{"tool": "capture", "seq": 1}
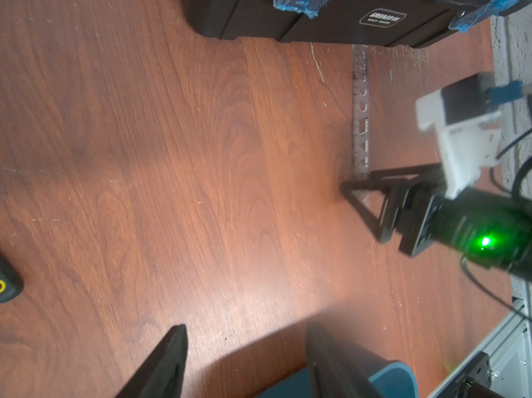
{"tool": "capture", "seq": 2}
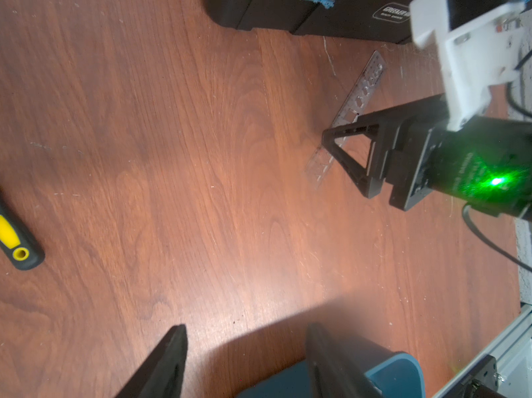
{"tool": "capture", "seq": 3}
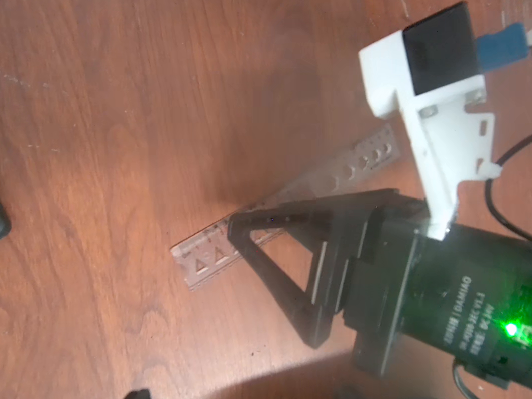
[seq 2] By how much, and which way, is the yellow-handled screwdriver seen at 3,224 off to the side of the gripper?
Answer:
Left: 0.169 m
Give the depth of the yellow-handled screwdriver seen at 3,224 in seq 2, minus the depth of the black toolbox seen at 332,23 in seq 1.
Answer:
-0.081 m
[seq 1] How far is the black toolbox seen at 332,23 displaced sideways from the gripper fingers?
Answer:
Right: 0.087 m
